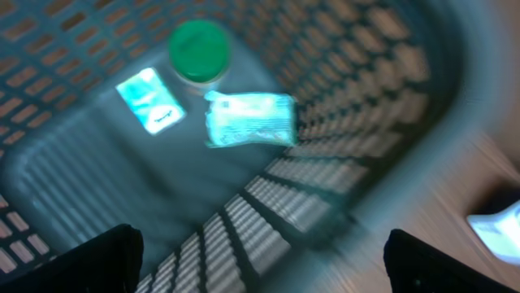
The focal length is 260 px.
[request] In camera terms, does the TCP go up or down to point at the green-lidded jar?
A) up
B) down
[reply] A
[request] how far is the green-lidded jar off the gripper centerline, left or right?
A) 0.07 m right
B) 0.07 m left
[reply] B
[request] What forward distance along the approach axis separates the fingertips from the pale green packet at pixel <249, 118>?
A) 0.09 m
B) 0.16 m
C) 0.27 m
D) 0.05 m
[reply] C
